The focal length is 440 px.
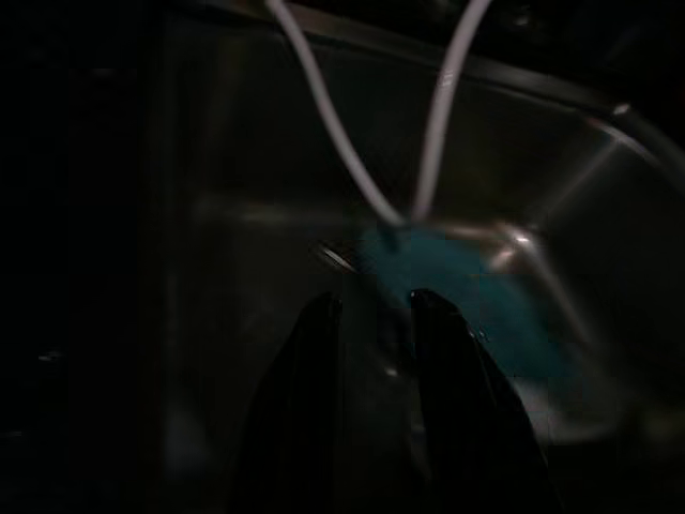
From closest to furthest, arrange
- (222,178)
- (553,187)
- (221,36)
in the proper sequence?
(221,36)
(222,178)
(553,187)

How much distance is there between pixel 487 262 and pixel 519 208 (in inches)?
3.27

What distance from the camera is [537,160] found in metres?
0.467

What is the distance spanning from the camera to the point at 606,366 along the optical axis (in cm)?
46.8

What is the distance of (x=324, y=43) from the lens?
328 mm

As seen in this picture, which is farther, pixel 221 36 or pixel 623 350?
pixel 623 350

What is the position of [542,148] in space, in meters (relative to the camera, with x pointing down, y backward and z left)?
(-0.111, -0.455, -0.208)

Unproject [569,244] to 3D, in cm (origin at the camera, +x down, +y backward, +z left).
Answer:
(-1.0, -51.0, -26.6)

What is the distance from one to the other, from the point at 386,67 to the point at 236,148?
0.456 ft

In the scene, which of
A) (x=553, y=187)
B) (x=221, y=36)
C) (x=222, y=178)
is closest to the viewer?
(x=221, y=36)

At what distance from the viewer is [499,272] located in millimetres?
500

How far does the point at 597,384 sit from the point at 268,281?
0.361 metres

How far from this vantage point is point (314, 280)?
40.7 centimetres

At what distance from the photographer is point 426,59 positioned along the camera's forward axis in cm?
35.8

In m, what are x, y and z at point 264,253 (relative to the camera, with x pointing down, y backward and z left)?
(0.000, -0.402, 0.074)

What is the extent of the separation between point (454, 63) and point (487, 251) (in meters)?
0.279

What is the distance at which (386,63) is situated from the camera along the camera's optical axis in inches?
13.66

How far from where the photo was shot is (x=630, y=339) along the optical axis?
0.460 meters

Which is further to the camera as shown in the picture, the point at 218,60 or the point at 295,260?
the point at 295,260

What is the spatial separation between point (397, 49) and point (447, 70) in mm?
90

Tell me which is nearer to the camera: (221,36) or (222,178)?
(221,36)

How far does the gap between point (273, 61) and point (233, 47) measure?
0.030 m

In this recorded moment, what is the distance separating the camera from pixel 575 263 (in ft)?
1.658
